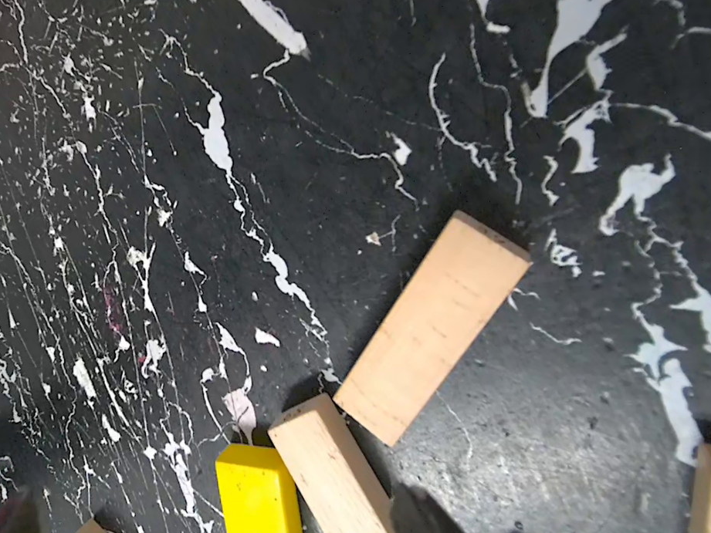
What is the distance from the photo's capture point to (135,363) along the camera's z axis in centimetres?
23.8

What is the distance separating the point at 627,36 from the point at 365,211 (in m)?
0.09

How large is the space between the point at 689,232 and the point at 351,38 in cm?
11.0

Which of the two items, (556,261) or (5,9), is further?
(5,9)

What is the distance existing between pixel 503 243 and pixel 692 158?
5.0cm

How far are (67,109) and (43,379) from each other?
0.14 meters

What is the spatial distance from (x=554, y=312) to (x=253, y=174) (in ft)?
0.36

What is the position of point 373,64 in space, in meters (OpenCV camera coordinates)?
(0.005, -0.064, 0.178)

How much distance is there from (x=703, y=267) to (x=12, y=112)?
279 mm

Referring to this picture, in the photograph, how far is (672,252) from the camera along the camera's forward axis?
0.17 meters

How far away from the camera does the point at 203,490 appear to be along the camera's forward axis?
0.796ft

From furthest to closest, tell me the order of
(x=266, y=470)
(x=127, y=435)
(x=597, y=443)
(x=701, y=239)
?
(x=127, y=435), (x=266, y=470), (x=597, y=443), (x=701, y=239)

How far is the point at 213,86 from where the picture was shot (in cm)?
19.5

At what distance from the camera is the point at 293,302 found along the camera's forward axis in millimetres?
207

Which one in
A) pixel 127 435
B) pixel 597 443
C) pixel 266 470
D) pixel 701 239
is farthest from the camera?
pixel 127 435

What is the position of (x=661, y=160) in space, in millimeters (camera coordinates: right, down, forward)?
(80, -28, 167)

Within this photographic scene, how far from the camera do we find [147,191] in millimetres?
215

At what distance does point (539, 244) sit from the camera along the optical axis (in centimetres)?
18.0

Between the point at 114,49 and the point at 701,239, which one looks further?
the point at 114,49

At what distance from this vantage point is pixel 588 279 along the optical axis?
0.18m

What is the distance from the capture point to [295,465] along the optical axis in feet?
0.68

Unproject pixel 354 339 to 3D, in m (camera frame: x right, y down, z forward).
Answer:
(-0.003, 0.025, 0.204)

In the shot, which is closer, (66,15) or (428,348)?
(428,348)
